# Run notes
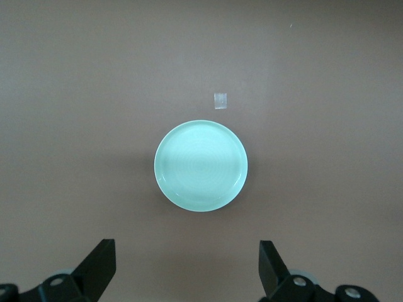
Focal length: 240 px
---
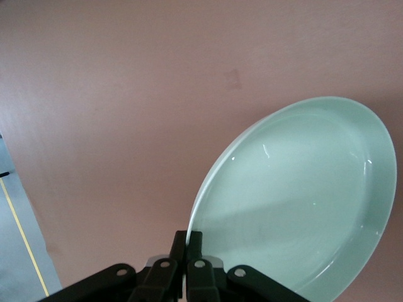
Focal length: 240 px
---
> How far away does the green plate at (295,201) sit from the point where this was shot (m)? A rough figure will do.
0.18
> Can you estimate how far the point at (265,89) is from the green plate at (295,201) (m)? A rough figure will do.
0.20
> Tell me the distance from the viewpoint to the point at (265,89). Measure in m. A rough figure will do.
0.34
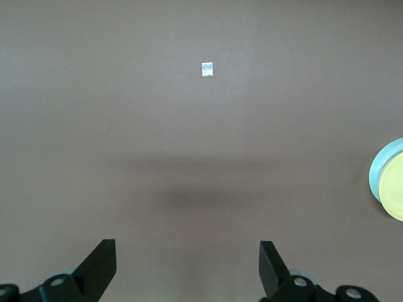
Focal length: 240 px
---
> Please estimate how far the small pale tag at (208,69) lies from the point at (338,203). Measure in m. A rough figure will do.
0.45
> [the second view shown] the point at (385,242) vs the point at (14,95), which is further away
point at (14,95)
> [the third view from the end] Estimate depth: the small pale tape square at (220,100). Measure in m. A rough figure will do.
0.48
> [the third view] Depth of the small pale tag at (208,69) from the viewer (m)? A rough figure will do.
0.54
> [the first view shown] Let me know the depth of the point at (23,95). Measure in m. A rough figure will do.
0.48
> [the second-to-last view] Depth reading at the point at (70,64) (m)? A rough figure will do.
0.48
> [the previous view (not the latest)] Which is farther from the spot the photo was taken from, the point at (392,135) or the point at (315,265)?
point at (392,135)
